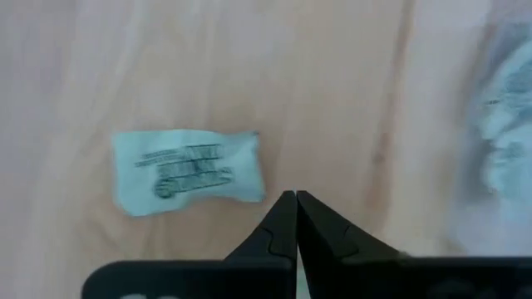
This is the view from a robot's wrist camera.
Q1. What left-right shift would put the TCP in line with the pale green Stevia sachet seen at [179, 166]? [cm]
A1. Left: 4.9 centimetres

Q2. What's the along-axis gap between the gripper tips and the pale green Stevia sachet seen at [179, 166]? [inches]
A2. 0.4 inches

